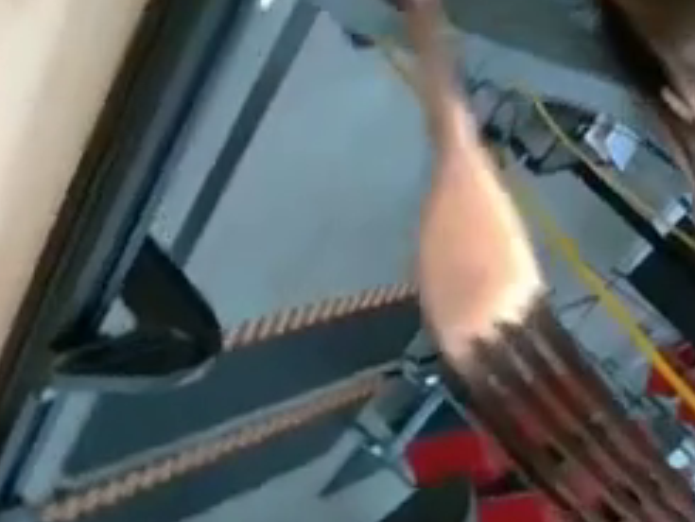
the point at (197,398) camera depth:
263 centimeters
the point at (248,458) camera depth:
326 centimeters
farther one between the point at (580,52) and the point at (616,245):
the point at (616,245)
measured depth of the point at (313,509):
426 centimeters
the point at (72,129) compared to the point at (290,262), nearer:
the point at (72,129)
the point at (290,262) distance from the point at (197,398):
51 centimeters
